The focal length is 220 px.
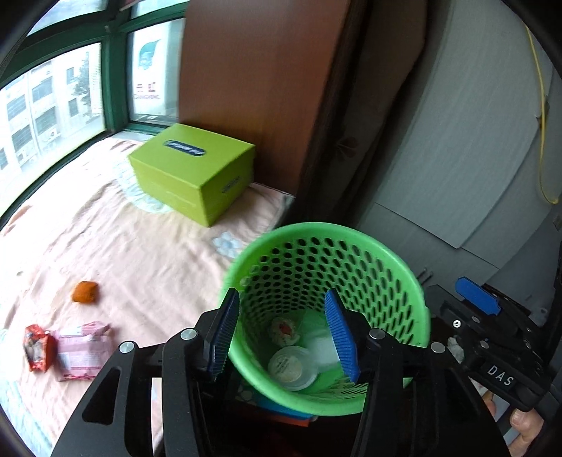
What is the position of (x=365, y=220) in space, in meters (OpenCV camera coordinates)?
(0.276, -0.062, 0.663)

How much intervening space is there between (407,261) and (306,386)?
594 mm

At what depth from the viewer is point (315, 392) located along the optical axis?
335 millimetres

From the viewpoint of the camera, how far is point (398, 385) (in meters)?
0.048

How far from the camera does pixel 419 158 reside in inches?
17.95

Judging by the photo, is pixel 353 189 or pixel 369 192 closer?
pixel 369 192

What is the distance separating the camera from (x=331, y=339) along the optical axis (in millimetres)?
416

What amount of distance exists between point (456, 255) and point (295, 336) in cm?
65.1

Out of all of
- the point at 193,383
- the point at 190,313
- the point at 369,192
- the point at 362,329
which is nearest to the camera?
the point at 193,383

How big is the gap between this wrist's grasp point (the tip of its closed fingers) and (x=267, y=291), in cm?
24.0

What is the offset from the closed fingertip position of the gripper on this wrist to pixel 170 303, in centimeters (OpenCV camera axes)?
(-14.2, 4.8, 11.5)

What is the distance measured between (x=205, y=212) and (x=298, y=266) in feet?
0.592

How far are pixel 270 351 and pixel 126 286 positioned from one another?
29.0 cm

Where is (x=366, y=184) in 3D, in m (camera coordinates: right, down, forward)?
(0.293, -0.186, 0.681)

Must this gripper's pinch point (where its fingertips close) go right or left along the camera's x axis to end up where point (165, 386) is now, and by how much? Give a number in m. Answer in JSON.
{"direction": "left", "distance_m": 0.034}

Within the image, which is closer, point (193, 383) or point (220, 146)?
point (193, 383)

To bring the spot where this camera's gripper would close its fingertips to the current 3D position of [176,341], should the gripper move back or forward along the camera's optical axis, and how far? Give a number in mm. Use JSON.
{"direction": "back", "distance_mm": 62}

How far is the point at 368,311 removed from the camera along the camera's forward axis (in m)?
0.354

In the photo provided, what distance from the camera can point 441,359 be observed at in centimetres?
5.5

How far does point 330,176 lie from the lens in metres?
0.709

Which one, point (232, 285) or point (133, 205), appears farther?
point (133, 205)

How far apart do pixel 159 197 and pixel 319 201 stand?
0.588m

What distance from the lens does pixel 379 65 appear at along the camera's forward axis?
398mm

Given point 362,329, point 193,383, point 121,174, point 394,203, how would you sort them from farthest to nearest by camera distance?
point 394,203 > point 121,174 > point 362,329 > point 193,383

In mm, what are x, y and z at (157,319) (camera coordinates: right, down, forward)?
(-154, 100, 227)

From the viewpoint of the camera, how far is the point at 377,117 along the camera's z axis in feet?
1.681

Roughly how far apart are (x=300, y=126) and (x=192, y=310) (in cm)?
32.2
